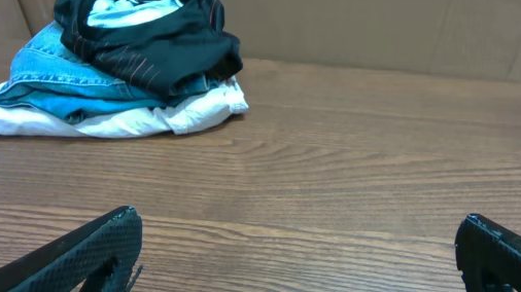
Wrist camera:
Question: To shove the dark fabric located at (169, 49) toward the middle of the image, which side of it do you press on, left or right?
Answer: Left.

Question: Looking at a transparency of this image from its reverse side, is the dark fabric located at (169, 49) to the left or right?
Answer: Right.

